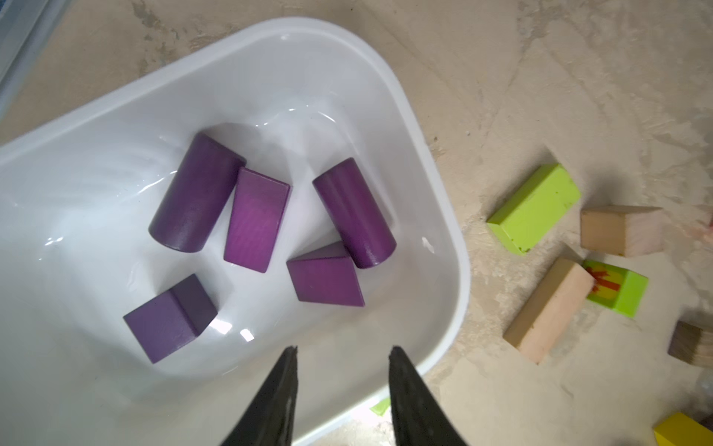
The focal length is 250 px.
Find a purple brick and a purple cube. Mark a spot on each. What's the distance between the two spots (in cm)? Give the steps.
Purple brick: pixel (261, 192), depth ~ 14.3 cm
Purple cube: pixel (169, 321), depth ~ 13.7 cm
Gap across the image ~ 8.3 cm
Depth gap = 14.3 - 13.7 = 0.6 cm
Distance = sqrt(gap across the image**2 + depth gap**2) = sqrt(8.3**2 + 0.6**2) = 8.3 cm
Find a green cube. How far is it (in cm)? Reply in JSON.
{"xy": [548, 194], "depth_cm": 17.5}
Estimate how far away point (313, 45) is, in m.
0.106
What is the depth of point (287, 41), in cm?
10.3
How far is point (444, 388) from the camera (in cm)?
19.6
